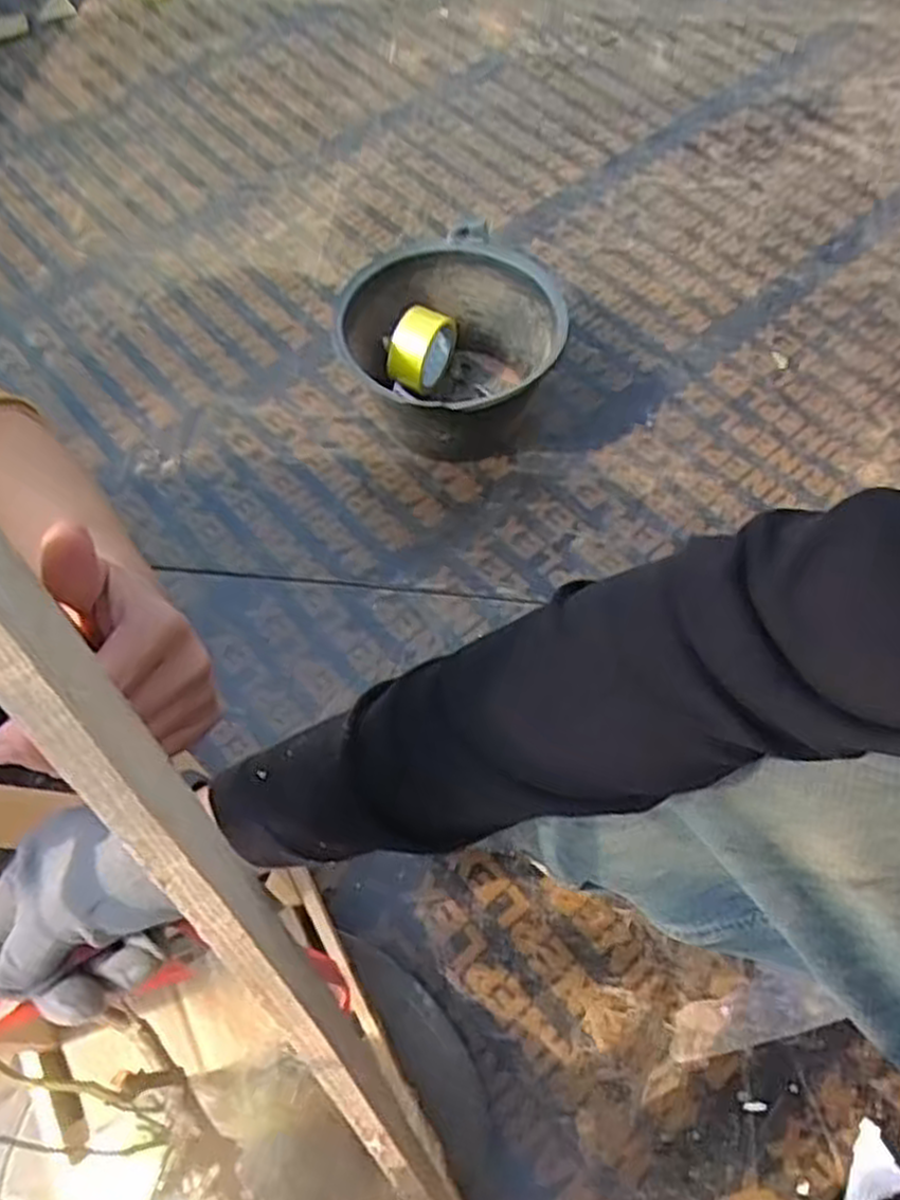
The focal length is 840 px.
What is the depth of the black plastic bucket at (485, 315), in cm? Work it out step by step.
Opposite edges: (462, 223), (460, 462)
Real span ≈ 27.7 cm
Span in pixels = sqrt((462 - 460)^2 + (462 - 223)^2) = 239 px
Depth = focal length * real span / span in pixels = 840 * 27.7 / 239 = 97.4 cm
